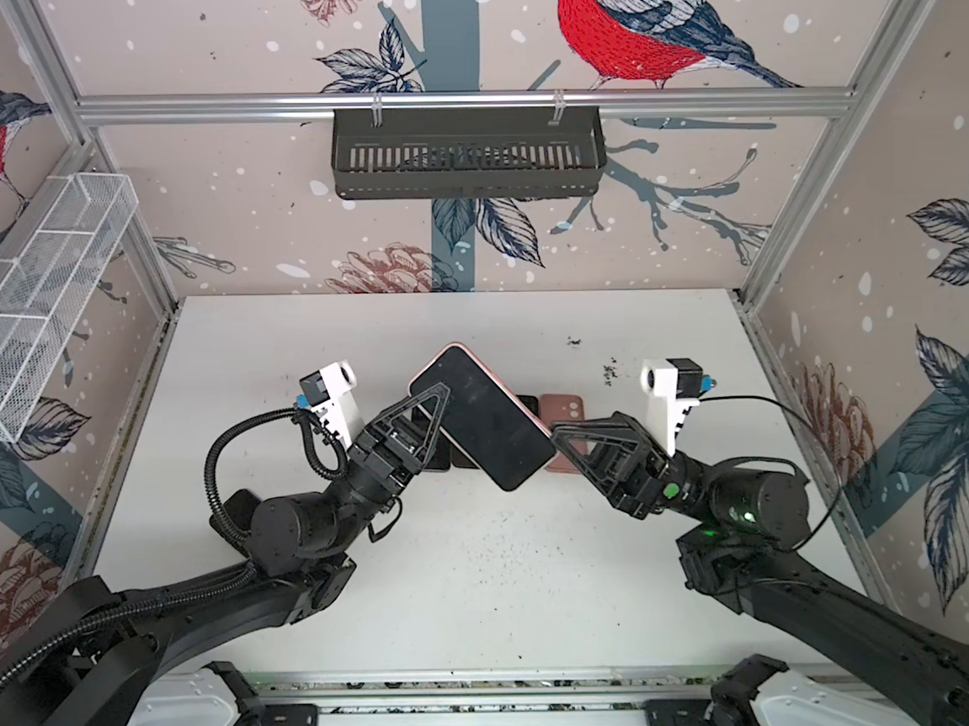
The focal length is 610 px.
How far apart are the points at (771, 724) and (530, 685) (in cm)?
28.9
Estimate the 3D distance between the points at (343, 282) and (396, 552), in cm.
59.4
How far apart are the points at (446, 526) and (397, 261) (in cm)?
55.5
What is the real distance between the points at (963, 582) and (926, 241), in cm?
44.2
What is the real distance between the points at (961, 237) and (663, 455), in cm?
54.3
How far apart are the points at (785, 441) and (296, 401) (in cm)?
86.4
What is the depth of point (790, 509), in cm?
53.7
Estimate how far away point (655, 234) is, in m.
1.20
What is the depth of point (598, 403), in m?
1.08
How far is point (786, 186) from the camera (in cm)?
109.5
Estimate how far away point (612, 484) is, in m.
0.58
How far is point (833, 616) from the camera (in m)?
0.51
